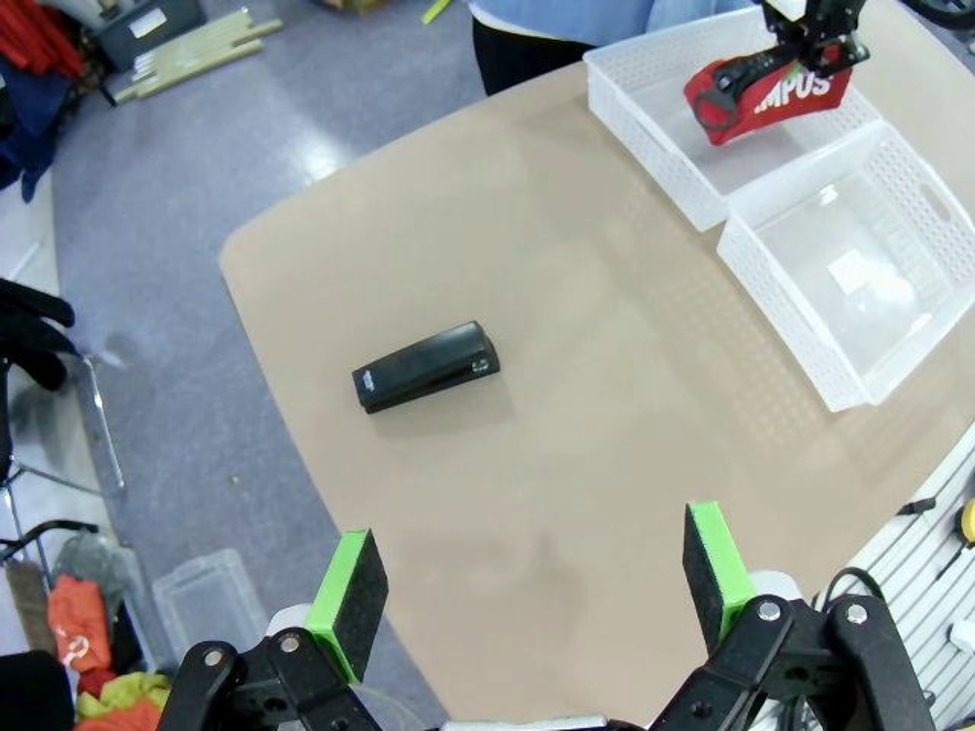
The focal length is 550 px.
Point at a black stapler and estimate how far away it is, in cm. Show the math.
Pixel: (459, 357)
Endpoints: (357, 389), (491, 344)
Size in the image = √((491 − 357)² + (389 − 344)²) = 141 px
Actual size ≈ 11.4 cm
Distance = focal length × actual size / size in the image = 550 × 11.4 / 141 = 44.5 cm
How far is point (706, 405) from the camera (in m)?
0.454
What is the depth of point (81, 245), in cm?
165.9
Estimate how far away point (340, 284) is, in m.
0.505
